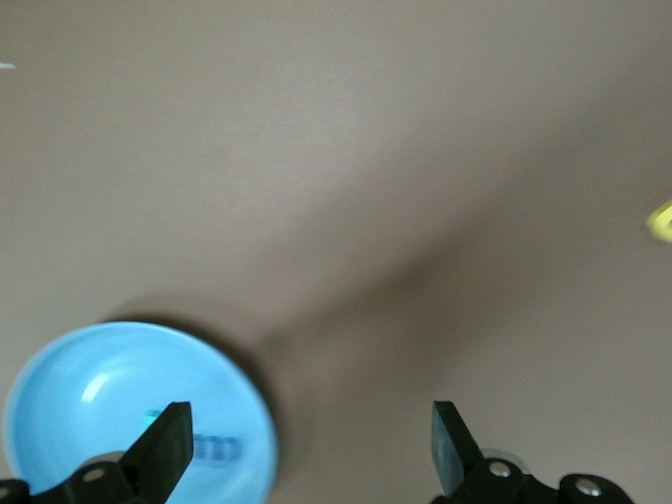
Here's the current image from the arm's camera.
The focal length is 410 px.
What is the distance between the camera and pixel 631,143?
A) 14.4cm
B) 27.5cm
B) 27.5cm
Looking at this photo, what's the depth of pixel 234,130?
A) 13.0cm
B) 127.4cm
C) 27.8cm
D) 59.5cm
C) 27.8cm
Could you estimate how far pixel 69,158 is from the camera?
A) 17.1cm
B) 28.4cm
B) 28.4cm
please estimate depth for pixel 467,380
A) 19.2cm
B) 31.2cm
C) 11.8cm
B) 31.2cm
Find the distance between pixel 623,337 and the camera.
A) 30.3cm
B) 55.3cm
A) 30.3cm
